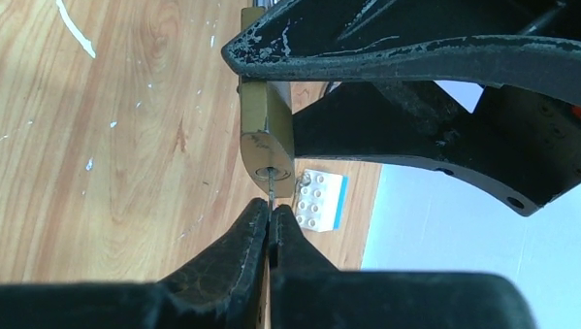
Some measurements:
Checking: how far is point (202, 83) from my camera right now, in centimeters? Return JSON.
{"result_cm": 29.7}

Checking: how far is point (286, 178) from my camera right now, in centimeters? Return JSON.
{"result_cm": 16.2}

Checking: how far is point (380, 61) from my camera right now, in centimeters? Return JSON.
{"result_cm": 11.7}

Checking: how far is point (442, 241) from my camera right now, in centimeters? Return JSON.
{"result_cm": 68.5}

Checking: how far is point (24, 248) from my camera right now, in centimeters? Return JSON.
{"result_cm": 20.4}

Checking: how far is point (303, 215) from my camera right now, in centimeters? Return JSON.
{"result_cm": 45.7}

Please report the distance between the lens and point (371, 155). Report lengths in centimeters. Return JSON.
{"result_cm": 18.6}

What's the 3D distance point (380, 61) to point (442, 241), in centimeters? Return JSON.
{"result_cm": 63.0}

